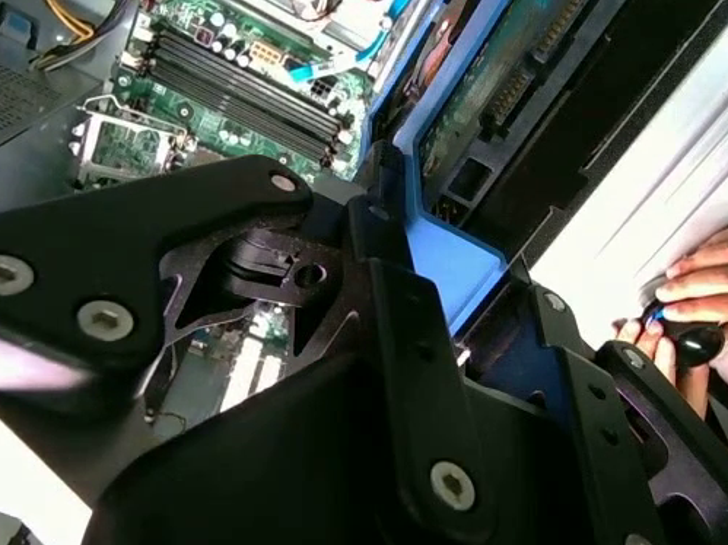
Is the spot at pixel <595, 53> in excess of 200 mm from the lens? no
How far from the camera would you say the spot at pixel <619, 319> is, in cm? Around 50.1 cm.
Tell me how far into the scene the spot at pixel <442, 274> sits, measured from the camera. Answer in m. It's about 0.136 m away.
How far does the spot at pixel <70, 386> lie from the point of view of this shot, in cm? The spot at pixel <70, 386> sits about 6.6 cm away.
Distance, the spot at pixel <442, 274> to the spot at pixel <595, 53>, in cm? About 5.9 cm, straight-line.
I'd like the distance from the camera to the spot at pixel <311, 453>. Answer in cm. 7.0 cm.
